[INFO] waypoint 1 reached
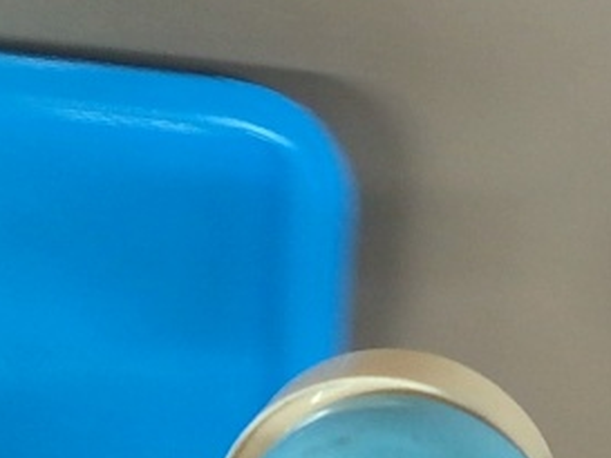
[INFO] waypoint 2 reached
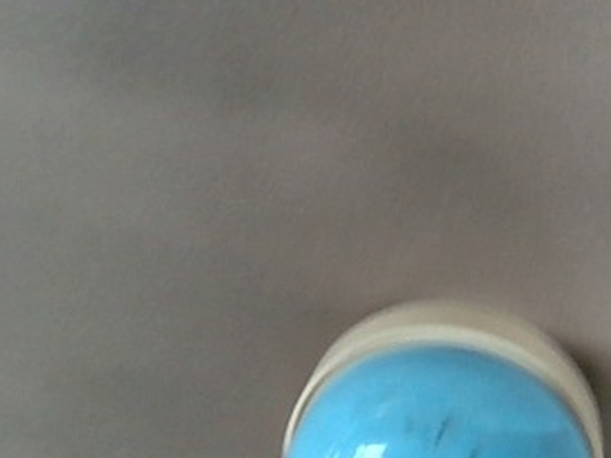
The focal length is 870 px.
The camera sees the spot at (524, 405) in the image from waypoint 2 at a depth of 14.6 centimetres.
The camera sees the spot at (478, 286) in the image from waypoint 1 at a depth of 30.9 centimetres.
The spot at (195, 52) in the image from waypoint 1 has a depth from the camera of 29.9 centimetres.
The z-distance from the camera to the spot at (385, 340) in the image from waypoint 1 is 32.5 centimetres.
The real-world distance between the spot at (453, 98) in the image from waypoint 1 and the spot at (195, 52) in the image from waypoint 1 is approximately 8.8 centimetres.
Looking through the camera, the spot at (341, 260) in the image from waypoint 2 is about 17.6 centimetres away.
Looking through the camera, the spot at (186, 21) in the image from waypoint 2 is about 17.1 centimetres away.
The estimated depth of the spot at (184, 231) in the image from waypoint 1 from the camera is 32.1 centimetres.
